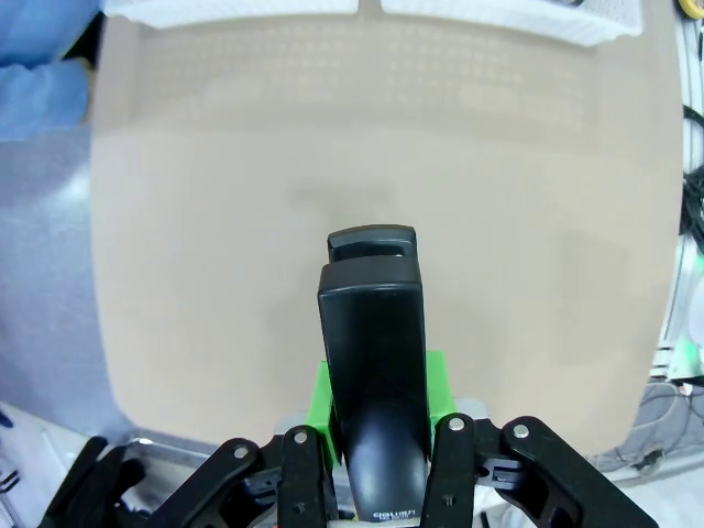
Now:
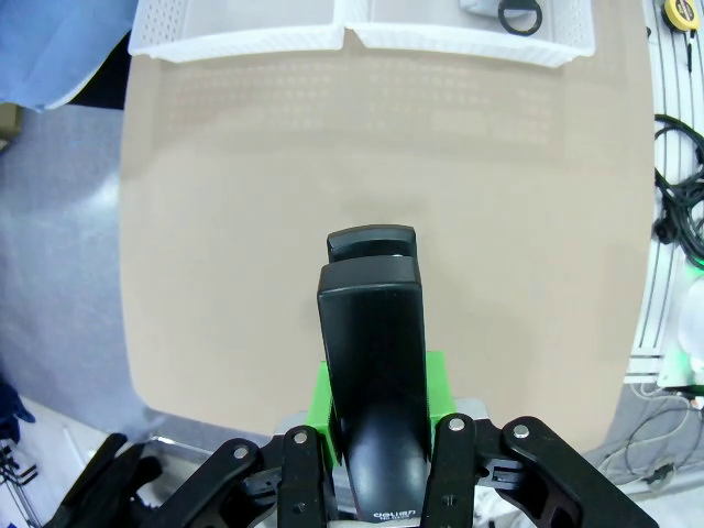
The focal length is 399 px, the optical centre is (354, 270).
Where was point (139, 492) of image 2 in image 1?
[123, 497]
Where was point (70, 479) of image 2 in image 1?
[53, 485]
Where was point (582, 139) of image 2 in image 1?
[616, 123]
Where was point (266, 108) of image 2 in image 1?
[266, 79]
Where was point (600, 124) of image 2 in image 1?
[632, 109]
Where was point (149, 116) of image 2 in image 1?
[125, 91]
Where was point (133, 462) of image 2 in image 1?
[115, 466]
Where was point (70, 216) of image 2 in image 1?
[41, 210]
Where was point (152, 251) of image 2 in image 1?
[130, 249]
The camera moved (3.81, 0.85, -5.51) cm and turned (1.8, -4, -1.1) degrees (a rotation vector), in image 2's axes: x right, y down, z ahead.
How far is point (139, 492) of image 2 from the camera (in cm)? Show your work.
In image 1: (123, 497)
Lens distortion: too large to triangulate
Estimated depth: about 151.1 cm
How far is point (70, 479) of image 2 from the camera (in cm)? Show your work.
In image 1: (53, 485)
Lens distortion: too large to triangulate
Estimated depth: about 182.5 cm
